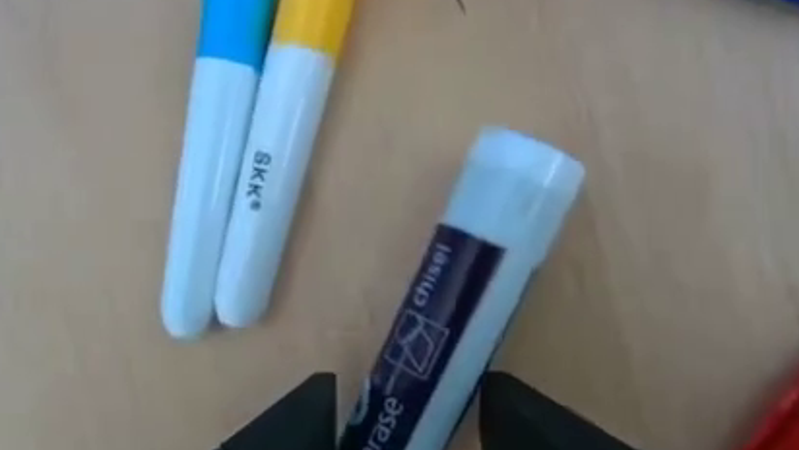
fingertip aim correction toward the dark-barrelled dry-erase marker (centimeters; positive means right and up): 0.3, 1.3
